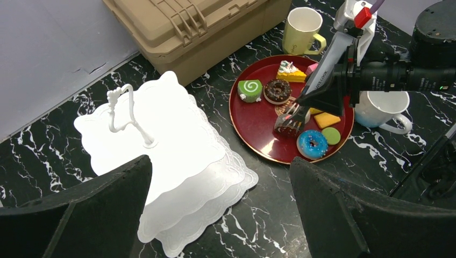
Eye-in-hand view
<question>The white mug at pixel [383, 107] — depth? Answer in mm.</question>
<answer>499</answer>
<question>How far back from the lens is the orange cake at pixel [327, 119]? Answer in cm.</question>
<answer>56.4</answer>
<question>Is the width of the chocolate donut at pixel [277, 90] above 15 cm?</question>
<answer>No.</answer>
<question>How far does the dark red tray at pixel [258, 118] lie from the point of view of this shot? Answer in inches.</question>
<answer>22.9</answer>
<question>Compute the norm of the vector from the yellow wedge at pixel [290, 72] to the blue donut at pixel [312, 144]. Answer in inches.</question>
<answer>7.5</answer>
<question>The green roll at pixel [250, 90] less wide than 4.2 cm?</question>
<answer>No.</answer>
